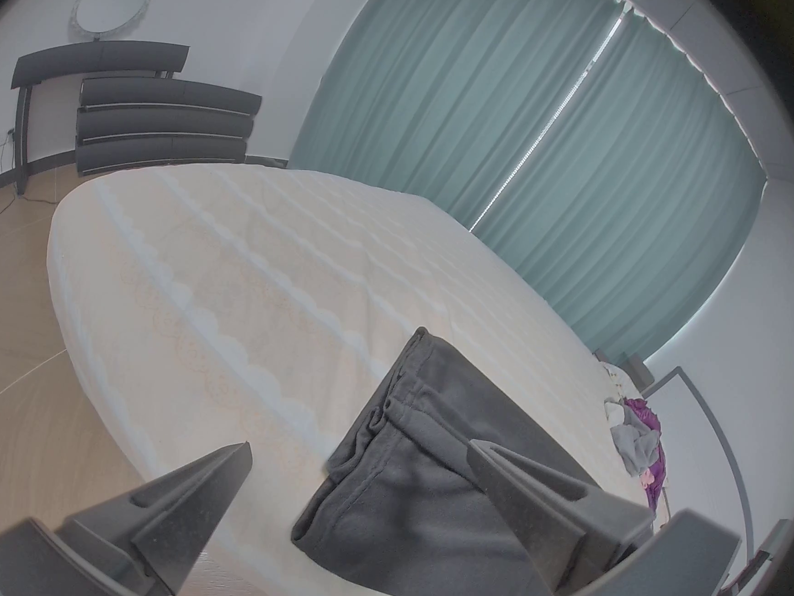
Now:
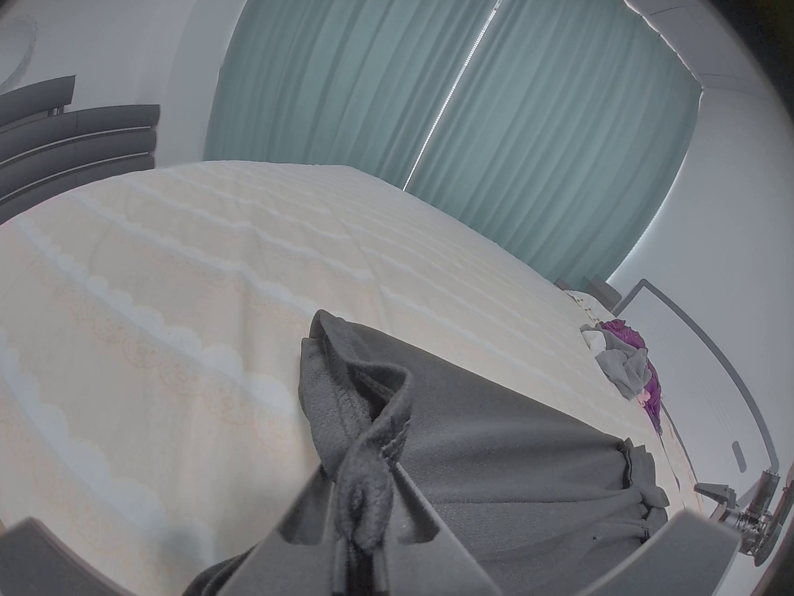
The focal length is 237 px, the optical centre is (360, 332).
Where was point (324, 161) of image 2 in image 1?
[402, 187]
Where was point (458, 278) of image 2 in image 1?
[507, 327]
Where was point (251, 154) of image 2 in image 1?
[336, 163]
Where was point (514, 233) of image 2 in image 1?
[565, 294]
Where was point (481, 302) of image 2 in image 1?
[521, 351]
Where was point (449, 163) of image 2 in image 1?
[518, 214]
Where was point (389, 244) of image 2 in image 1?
[457, 285]
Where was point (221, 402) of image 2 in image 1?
[355, 368]
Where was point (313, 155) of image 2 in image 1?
[393, 178]
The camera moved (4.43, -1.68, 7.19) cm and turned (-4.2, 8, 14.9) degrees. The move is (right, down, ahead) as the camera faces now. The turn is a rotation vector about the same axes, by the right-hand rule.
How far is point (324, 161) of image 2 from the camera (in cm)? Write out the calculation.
Match in image 1: (402, 187)
Lens distortion: too large to triangulate
Estimated depth ≈ 137.1 cm
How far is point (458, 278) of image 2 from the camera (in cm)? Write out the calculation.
Match in image 1: (507, 327)
Lens distortion: too large to triangulate
Estimated depth ≈ 36.3 cm
